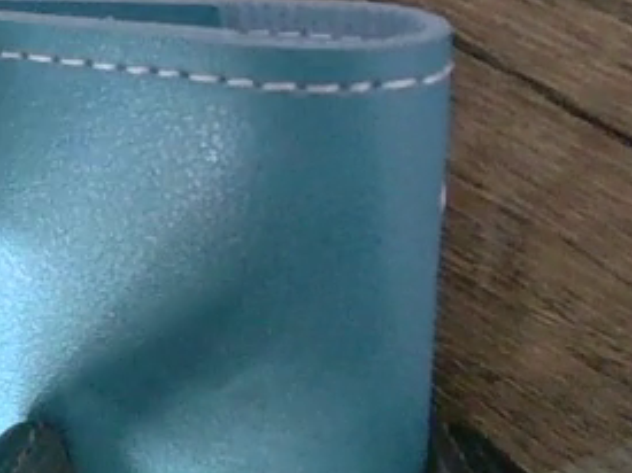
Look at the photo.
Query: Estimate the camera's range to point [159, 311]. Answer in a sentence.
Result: The depth is 8.0 centimeters.
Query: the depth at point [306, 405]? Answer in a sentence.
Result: Point [306, 405] sits about 8.1 centimeters away.
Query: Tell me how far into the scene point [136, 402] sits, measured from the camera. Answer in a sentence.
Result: I'd say 8.6 centimeters.
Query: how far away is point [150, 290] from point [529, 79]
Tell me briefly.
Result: Straight line: 3.8 centimeters.
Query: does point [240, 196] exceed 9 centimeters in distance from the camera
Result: no
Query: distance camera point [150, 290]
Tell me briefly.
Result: Depth: 8.0 centimeters.
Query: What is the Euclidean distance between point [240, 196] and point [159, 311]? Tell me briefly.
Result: ~1.5 centimeters
